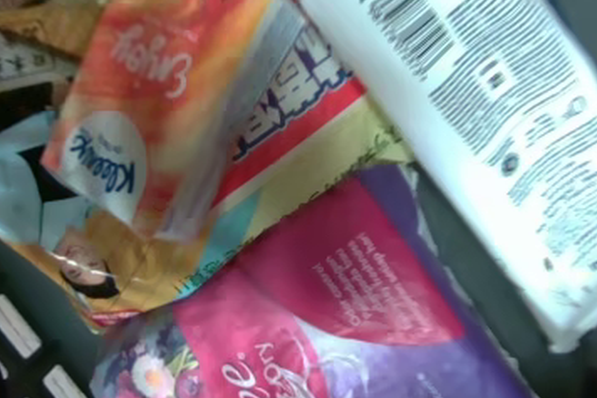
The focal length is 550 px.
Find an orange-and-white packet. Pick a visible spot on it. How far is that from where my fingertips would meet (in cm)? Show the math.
Where the fingertips would meet: at (276, 393), depth ≈ 9.5 cm
Orange-and-white packet: at (200, 24), depth ≈ 14.5 cm
Forward = object depth - fingertip depth = 14.5 - 9.5 = 5.0 cm
Right of the fingertips ≈ -2.1 cm
Down from the fingertips ≈ -8.1 cm
Straight-line distance = √(forward² + right² + down²) = √(5.0² + (-2.1)² + (-8.1)²) = 9.7 cm
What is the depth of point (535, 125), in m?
0.17
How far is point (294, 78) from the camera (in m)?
0.17
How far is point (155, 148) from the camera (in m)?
0.14
